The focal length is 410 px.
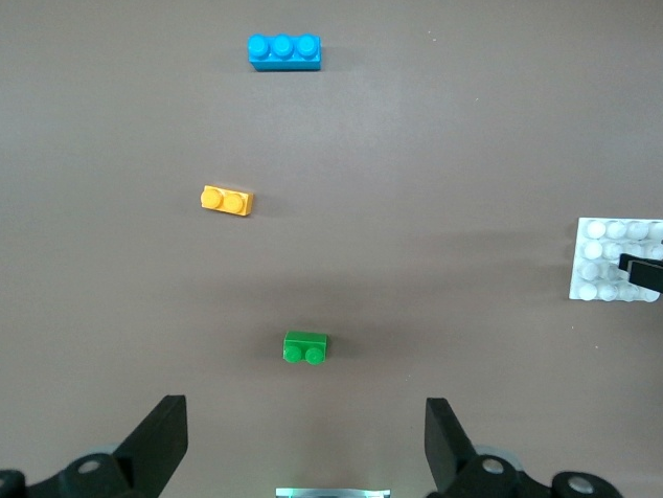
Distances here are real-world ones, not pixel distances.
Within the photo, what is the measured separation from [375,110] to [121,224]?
0.415 meters

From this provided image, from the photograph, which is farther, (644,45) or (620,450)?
(620,450)

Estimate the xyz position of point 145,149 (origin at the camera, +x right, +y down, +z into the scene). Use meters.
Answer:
(-0.272, -0.146, 0.594)

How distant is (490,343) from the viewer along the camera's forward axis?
63.8 centimetres

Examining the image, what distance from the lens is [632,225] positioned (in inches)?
23.53

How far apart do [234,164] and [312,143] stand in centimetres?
11.8

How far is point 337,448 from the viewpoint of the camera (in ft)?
2.200

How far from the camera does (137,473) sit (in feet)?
0.383

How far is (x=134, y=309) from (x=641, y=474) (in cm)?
88.1

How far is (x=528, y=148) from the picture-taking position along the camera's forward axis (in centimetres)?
58.8

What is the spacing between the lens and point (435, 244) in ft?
2.010

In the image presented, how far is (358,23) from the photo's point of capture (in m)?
0.563

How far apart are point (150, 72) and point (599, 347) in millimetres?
801

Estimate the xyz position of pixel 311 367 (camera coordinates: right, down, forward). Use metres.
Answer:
(-0.033, 0.190, 0.647)

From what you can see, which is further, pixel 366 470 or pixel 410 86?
pixel 366 470

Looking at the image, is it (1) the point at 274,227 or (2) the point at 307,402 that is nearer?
(1) the point at 274,227

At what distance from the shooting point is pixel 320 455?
2.210ft

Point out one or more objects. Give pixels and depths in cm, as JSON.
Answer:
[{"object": "table", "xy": [305, 416], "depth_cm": 66.2}]
